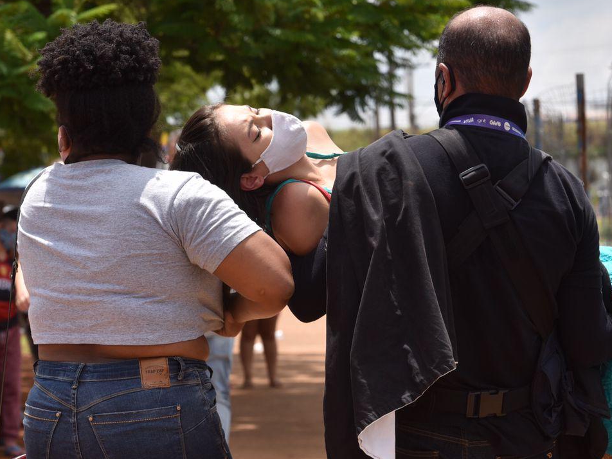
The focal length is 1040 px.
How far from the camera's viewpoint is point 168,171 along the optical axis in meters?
2.56

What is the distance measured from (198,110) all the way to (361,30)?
566cm

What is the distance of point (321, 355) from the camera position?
14934 millimetres

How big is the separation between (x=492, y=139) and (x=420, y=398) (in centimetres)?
65

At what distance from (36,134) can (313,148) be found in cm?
562

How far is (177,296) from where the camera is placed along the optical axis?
249 centimetres

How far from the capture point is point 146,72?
2.58 meters

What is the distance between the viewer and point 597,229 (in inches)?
104

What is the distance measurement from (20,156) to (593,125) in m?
18.5

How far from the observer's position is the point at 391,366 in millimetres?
2409

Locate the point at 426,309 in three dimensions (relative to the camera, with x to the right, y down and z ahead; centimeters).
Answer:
(27, 18, 239)

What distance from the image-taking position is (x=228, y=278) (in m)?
2.43

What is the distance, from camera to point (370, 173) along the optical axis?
8.18ft

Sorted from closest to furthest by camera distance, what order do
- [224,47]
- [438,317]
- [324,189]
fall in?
[438,317], [324,189], [224,47]

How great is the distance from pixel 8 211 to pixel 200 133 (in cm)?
624

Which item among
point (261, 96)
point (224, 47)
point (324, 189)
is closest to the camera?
point (324, 189)

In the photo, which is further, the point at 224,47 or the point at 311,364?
the point at 311,364

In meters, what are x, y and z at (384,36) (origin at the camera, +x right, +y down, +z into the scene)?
(0.63, -1.56, 8.51)

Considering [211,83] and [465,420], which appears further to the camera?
[211,83]

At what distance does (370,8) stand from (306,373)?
18.7 feet

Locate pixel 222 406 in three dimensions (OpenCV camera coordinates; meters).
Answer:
(-0.46, 0.98, 5.74)

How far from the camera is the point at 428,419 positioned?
2.56 metres
